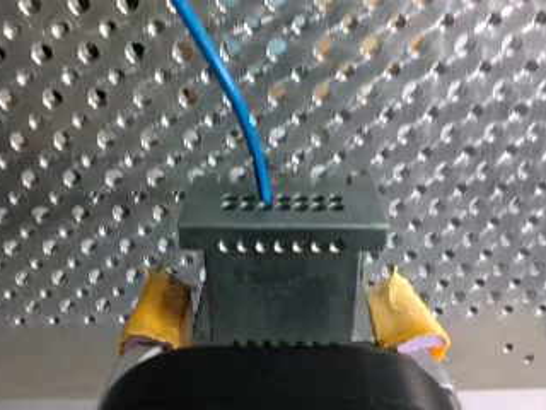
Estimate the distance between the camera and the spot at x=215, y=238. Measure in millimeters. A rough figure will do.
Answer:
115 mm
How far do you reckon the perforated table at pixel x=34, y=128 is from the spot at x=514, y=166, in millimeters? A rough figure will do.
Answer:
229 mm
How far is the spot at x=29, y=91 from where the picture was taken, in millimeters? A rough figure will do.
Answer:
230 mm
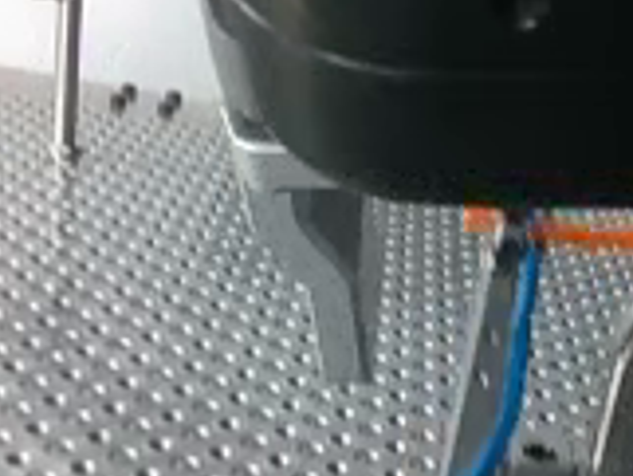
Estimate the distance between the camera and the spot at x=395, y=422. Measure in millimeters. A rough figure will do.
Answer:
451 mm
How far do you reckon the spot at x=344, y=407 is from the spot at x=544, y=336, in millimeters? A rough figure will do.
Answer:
130 mm
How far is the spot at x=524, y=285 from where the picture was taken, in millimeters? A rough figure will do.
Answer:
175 mm
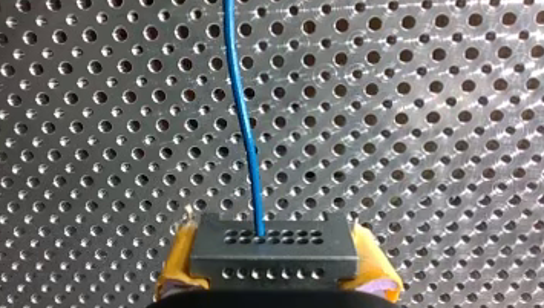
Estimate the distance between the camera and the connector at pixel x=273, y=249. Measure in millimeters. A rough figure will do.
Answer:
110 mm
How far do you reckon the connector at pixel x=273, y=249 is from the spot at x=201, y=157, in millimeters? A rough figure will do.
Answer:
219 mm
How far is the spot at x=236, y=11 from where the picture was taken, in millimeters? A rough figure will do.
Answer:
290 mm
